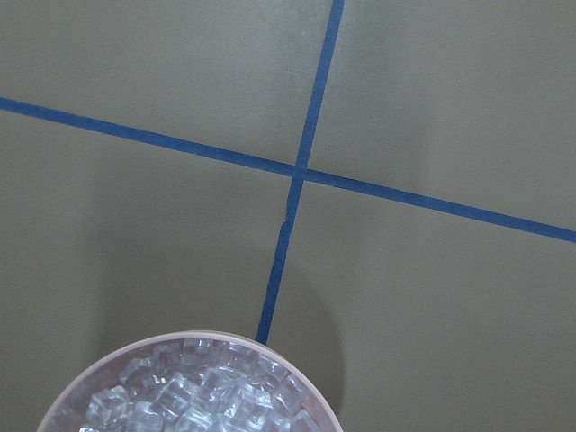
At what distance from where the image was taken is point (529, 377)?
0.364 metres

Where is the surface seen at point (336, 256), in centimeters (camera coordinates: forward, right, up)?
(35.8, 4.0, -3.6)

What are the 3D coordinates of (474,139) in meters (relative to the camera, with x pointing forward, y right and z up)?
(0.369, 0.164, 0.066)

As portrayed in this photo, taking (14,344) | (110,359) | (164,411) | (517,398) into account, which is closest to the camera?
(110,359)

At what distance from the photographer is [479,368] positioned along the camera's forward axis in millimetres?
361

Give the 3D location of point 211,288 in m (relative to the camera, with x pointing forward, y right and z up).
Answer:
(0.351, -0.066, -0.062)

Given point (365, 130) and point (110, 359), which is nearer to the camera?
point (110, 359)

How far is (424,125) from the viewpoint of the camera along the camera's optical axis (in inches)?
14.44

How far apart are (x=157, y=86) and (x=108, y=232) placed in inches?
5.12

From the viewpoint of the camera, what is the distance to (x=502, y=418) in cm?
36.1

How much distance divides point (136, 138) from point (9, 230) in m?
0.129

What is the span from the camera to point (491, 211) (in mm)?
368

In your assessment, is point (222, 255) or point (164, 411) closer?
point (164, 411)

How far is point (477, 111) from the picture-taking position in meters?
0.370

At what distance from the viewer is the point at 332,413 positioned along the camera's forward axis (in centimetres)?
25.3

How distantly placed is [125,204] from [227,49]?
15.9cm

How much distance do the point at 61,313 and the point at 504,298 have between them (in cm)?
37.8

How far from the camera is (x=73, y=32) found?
13.88 inches

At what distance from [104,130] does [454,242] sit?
31.5cm

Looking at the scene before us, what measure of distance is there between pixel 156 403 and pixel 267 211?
0.168 m

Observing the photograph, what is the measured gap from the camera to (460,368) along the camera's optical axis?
361mm

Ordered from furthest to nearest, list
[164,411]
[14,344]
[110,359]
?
1. [14,344]
2. [164,411]
3. [110,359]
